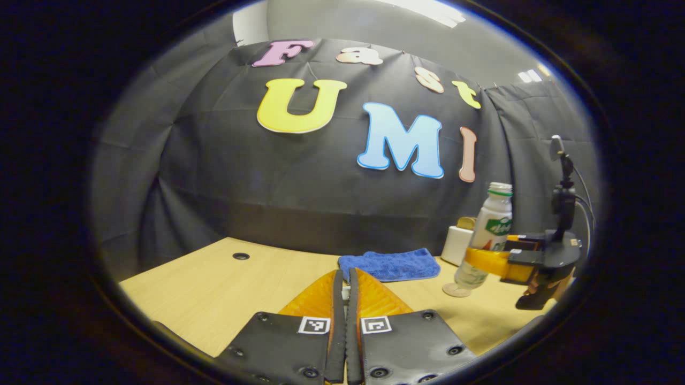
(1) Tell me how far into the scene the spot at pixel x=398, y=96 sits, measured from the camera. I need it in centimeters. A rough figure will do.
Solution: The depth is 62 centimeters.
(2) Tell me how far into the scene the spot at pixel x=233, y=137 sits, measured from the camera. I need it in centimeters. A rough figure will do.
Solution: The depth is 50 centimeters.
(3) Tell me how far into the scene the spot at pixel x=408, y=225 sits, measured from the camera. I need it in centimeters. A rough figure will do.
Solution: The depth is 62 centimeters.
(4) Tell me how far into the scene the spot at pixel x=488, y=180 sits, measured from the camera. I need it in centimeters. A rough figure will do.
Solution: The depth is 69 centimeters.
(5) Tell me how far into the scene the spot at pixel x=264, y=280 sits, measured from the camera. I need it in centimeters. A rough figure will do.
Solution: The depth is 35 centimeters.
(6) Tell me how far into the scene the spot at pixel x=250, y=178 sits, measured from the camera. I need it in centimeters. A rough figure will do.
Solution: The depth is 53 centimeters.
